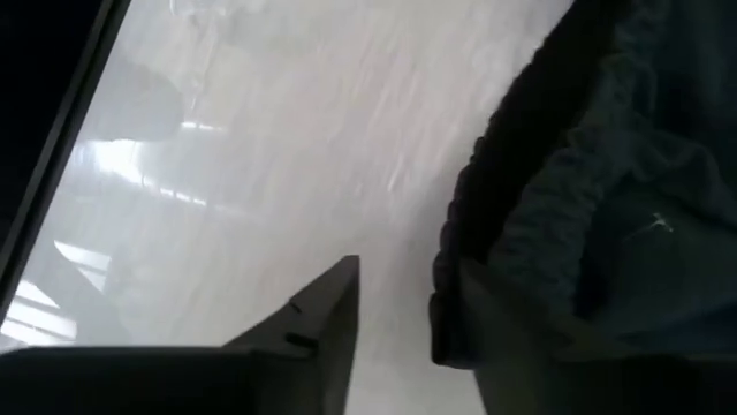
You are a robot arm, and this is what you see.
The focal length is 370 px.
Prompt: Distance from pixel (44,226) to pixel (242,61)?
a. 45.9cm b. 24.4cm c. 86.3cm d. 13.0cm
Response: d. 13.0cm

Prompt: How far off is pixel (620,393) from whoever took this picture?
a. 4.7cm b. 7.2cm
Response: a. 4.7cm

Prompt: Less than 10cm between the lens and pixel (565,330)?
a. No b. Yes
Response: b. Yes

